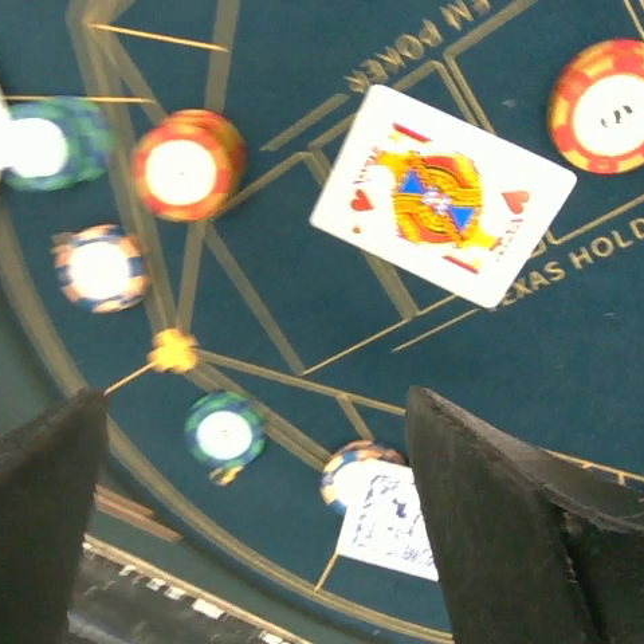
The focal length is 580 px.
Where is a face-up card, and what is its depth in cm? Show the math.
Position in the image: (443, 197)
Endpoints: (340, 150), (537, 243)
Apparent size = √((537 - 340)² + (243 - 150)²) = 218 px
Physical size ≈ 9.1 cm
Depth = focal length × physical size / apparent size = 580 × 9.1 / 218 = 24.2 cm
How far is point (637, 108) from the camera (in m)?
0.203
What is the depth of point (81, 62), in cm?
26.6
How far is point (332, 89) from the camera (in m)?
0.242
